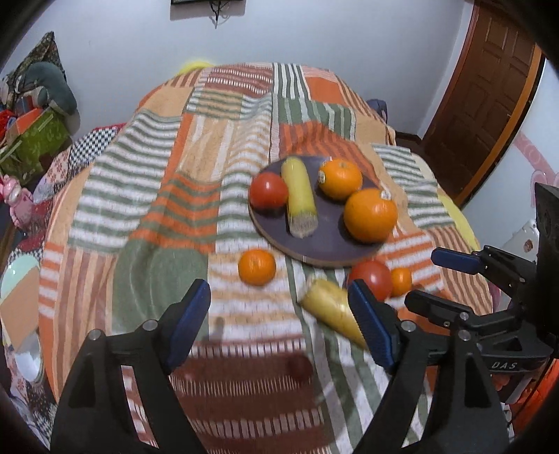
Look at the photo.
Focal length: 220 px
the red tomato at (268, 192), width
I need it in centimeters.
roughly 4.5 cm
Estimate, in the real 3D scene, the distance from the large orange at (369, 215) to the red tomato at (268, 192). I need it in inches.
roughly 4.5 in
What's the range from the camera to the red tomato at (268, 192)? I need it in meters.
roughly 0.237 m
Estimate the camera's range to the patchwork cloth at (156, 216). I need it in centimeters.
roughly 21.6 cm
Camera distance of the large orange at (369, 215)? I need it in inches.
roughly 8.6 in
